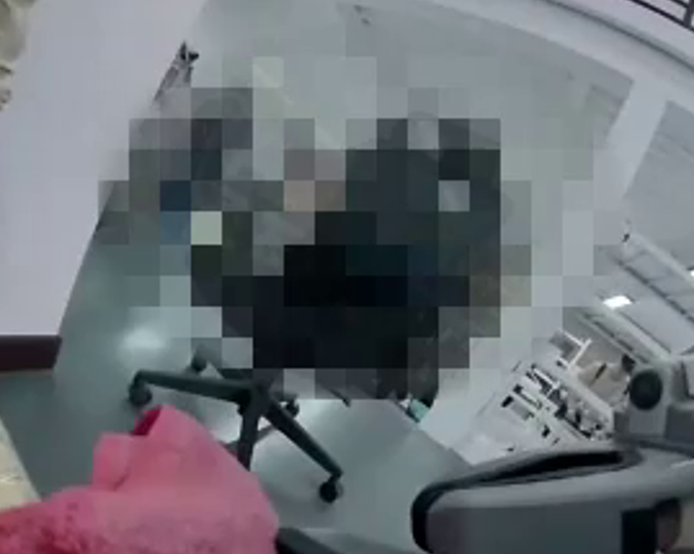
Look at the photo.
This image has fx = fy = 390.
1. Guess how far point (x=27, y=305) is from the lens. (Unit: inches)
Around 26.8 in
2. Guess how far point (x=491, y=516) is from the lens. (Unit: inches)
Around 4.3 in
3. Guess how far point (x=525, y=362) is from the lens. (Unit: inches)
Around 84.1 in
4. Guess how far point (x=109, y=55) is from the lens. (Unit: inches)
Around 24.0 in
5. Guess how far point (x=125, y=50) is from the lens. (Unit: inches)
Around 24.9 in
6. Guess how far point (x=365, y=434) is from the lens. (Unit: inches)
Around 65.8 in
